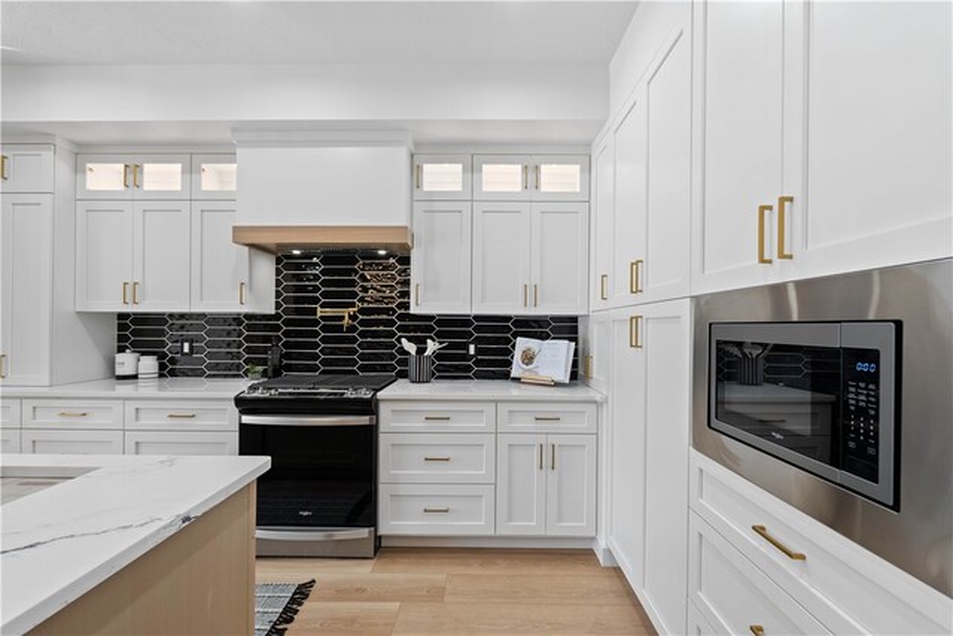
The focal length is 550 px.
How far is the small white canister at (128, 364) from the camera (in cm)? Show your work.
Opposite edges: (128, 349), (128, 379)
Real size ≈ 18.8 cm
Size in the image = 379 − 349 = 30 px
Distance = focal length × real size ÷ size in the image = 550 × 18.8 ÷ 30 = 344.7 cm
